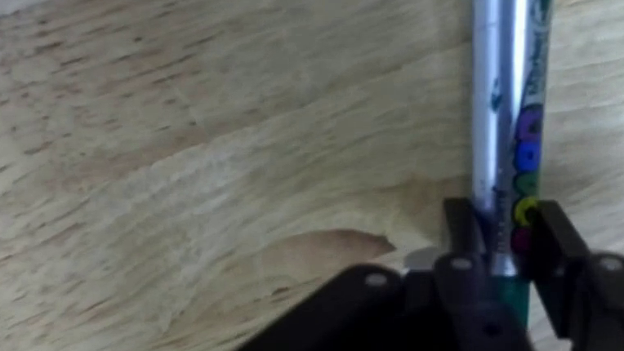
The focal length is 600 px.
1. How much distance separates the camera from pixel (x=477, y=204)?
16 cm
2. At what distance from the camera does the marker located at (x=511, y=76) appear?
14 cm
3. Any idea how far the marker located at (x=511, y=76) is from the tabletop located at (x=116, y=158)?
11 cm
